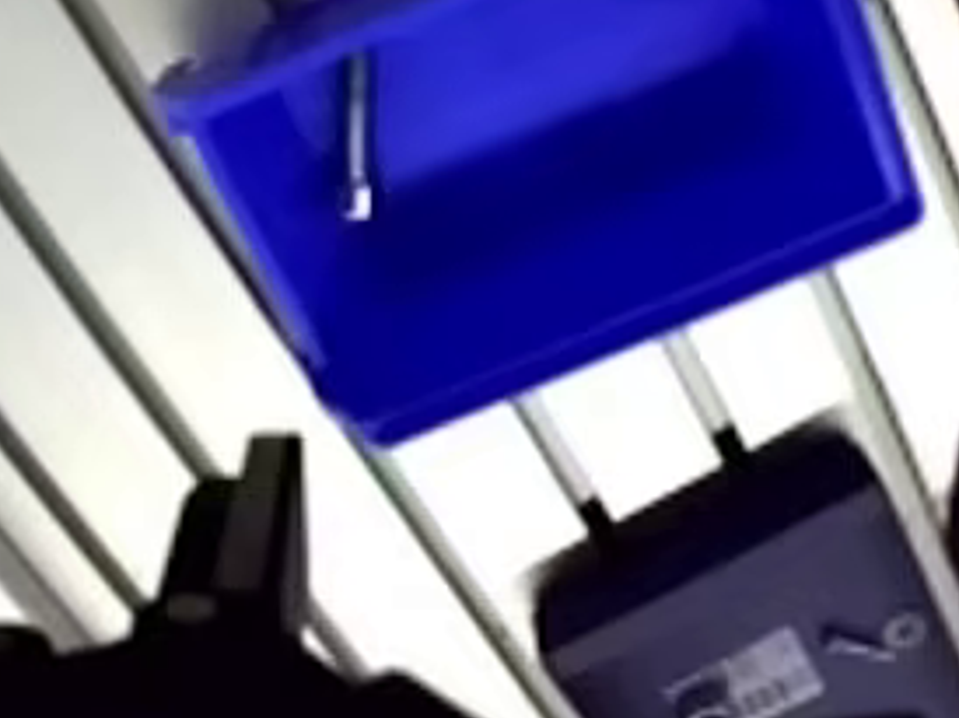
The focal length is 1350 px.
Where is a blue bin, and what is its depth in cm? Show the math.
Location: (638, 155)
Endpoints: (259, 263), (859, 9)
Apparent span = sqrt((859 - 259)**2 + (263 - 9)**2) = 652 px
Actual span ~ 16.7 cm
Depth = focal length * actual span / apparent span = 1350 * 16.7 / 652 = 34.6 cm
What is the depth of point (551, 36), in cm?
36.8
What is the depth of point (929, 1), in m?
0.367
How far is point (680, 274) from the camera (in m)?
0.337
